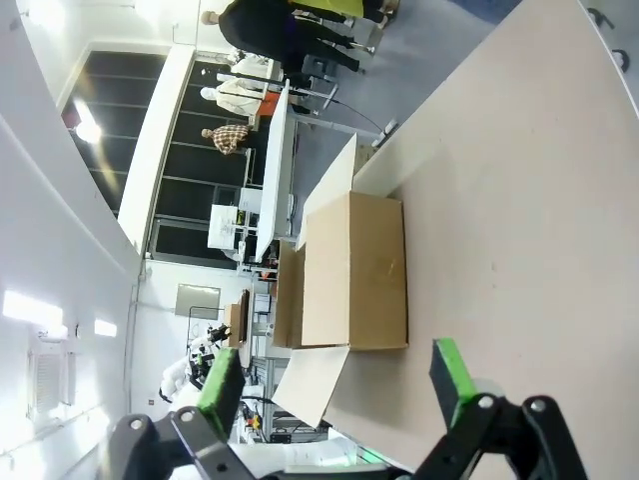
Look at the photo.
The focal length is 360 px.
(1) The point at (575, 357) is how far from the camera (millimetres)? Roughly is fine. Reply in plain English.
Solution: The range from the camera to the point at (575, 357) is 260mm.
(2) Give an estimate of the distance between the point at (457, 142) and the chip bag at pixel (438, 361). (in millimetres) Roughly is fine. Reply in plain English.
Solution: I can't find the chip bag in this picture.
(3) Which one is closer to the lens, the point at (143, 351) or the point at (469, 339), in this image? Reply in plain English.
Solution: Of the point at (143, 351) and the point at (469, 339), nearest the camera position is the point at (469, 339).
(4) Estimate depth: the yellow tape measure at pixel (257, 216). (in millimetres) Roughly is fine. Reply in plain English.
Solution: I can't see the yellow tape measure here.
